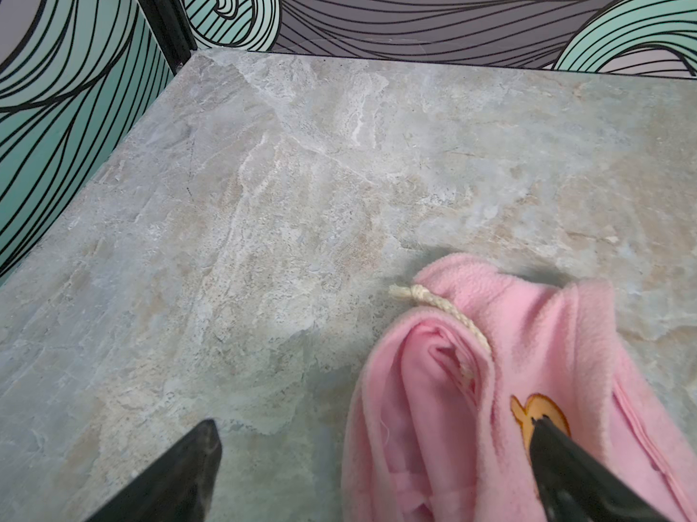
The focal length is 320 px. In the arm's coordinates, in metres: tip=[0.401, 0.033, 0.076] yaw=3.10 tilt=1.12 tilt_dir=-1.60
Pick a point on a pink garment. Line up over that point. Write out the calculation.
Pink garment: at (437, 465)
Where the gripper would land: (373, 458)
Gap right in the image ≈ 0.027 m
Gap up in the image ≈ -0.003 m
Image right, in the arm's axes = (cos(yaw), sin(yaw)) = (cos(3.10), sin(3.10)) = (-0.999, 0.042)
Image up, in the arm's axes = (-sin(yaw), cos(yaw)) = (-0.042, -0.999)
Move = gap right * image right + gap up * image up = 0.027 * (-0.999, 0.042) + (-0.003) * (-0.042, -0.999) = (-0.027, 0.004) m
Target = tip + move = (0.401, 0.033) + (-0.027, 0.004) = (0.374, 0.037) m
Length of the move = sqrt((-0.027)^2 + 0.004^2) = 0.027 m
Lined up before the move (within 0.02 m)? 0.027 >= 0.02, so no
